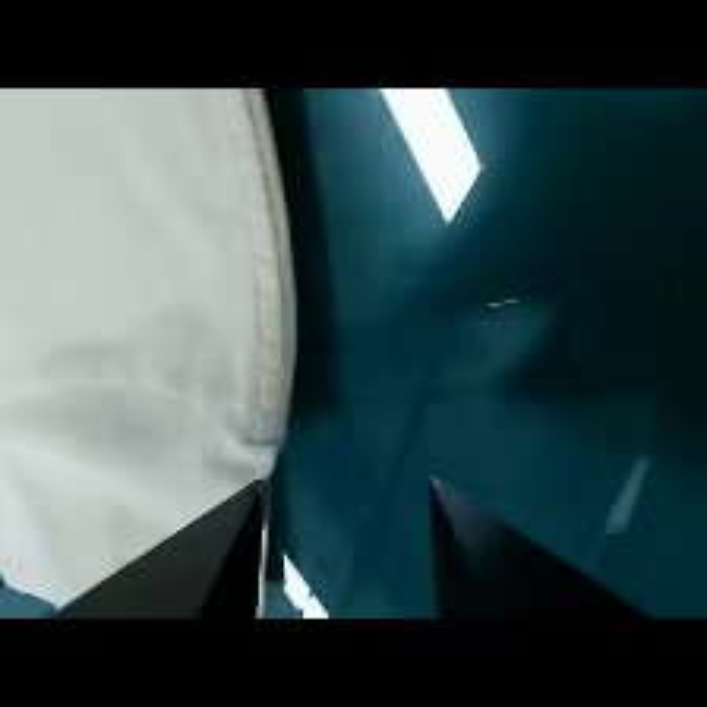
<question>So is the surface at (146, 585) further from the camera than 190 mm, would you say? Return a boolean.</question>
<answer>False</answer>
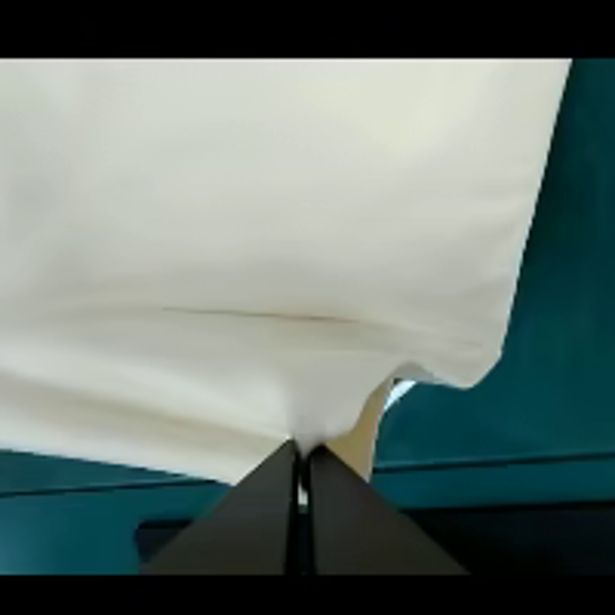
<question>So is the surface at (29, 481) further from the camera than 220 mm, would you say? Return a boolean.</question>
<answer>True</answer>
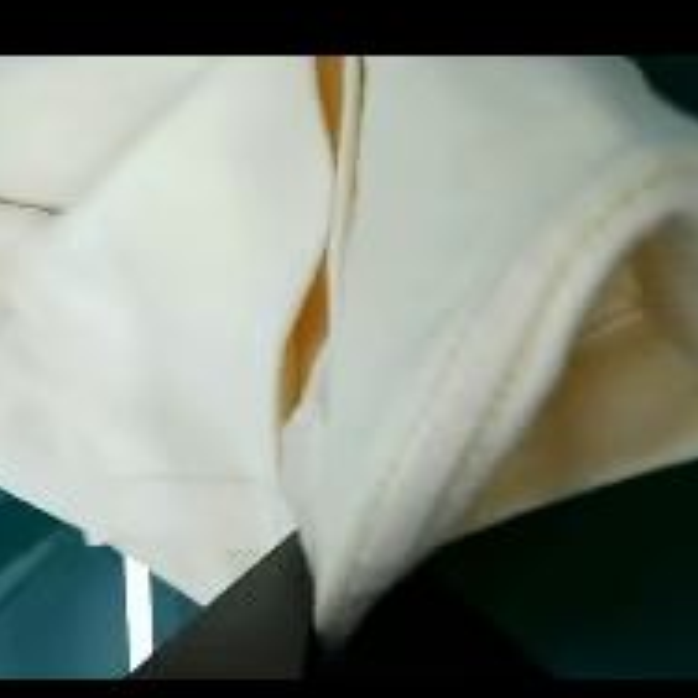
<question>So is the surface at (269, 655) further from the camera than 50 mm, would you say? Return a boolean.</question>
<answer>True</answer>
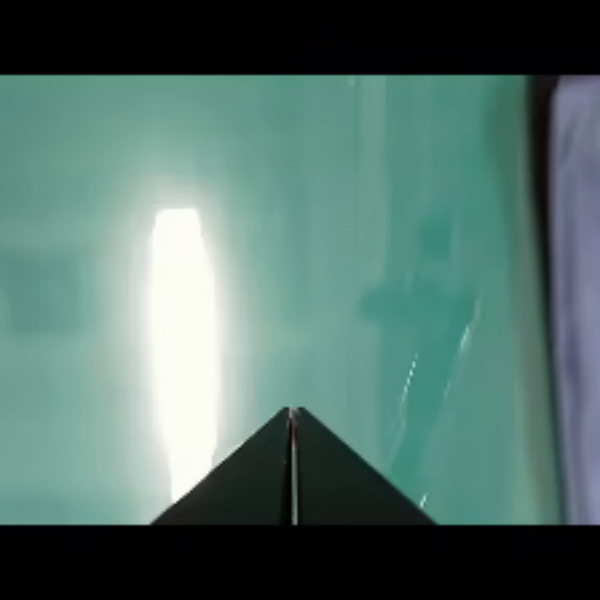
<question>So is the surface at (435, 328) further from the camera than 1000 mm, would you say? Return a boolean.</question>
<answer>False</answer>
